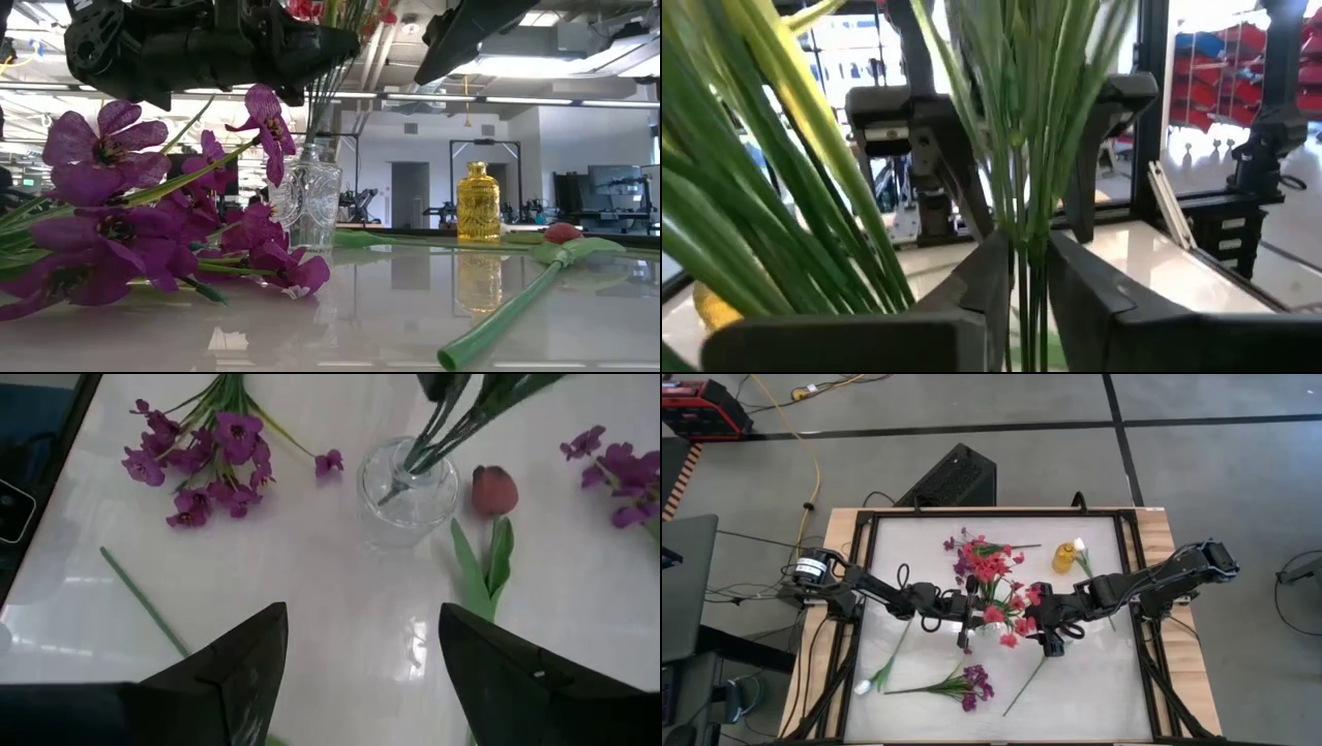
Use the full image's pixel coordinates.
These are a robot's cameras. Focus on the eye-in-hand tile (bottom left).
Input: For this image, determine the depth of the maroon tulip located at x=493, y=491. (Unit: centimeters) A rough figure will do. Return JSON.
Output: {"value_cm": 28}
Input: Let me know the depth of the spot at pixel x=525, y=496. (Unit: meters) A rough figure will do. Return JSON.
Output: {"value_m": 0.31}
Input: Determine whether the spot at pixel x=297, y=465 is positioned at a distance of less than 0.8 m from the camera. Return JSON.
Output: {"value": true}
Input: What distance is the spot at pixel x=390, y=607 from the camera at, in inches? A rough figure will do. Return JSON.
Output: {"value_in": 11}
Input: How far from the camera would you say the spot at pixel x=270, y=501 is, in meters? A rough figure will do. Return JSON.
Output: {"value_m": 0.30}
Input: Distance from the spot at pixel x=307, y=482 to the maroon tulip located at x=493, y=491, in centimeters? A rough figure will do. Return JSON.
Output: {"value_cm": 16}
